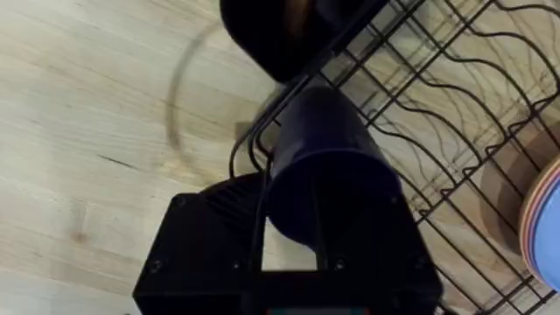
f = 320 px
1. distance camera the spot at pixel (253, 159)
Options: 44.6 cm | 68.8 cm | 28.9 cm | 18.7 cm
28.9 cm
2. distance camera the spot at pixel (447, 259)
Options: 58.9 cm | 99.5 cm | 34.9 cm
34.9 cm
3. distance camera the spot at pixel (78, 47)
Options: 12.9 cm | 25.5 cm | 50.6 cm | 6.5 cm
25.5 cm
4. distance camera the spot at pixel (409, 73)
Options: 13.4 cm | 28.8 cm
28.8 cm
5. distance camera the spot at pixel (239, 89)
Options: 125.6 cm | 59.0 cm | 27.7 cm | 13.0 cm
27.7 cm
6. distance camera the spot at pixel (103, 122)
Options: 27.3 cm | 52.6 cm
27.3 cm
